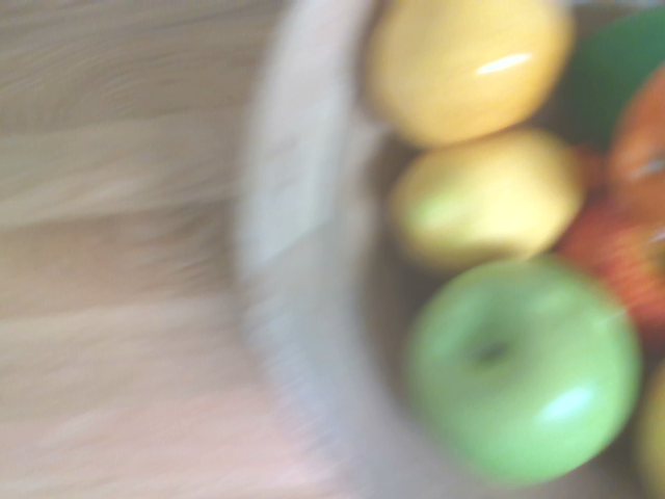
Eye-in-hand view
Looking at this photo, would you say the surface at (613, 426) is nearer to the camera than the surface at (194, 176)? Yes.
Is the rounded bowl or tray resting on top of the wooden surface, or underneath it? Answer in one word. On
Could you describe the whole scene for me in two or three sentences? A blurry view from above shows a pale, round-edged bowl or tray on a light brown surface with wood grain. It holds a shiny green apple, a couple of yellow fruits that look like lemons, and some red and orange items partly cut off at the right edge.
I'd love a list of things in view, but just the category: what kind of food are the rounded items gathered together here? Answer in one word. Fruit
